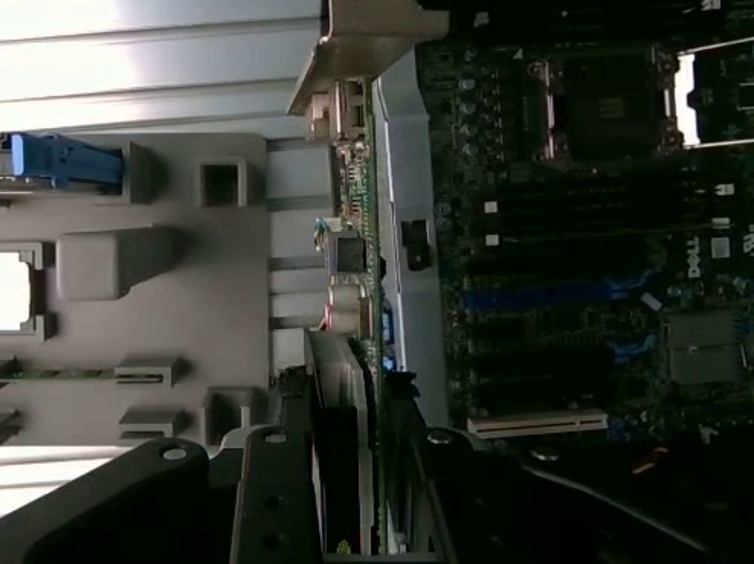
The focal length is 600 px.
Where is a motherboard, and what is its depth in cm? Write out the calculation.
Position in the image: (621, 255)
Edge pixels: (609, 44), (611, 439)
Apparent size = sqrt((611 - 609)^2 + (439 - 44)^2) = 395 px
True size ≈ 25.3 cm
Distance = focal length * true size / apparent size = 600 * 25.3 / 395 = 38.4 cm
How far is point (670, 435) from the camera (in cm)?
38.8
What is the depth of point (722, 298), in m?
0.39
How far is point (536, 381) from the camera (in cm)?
38.6
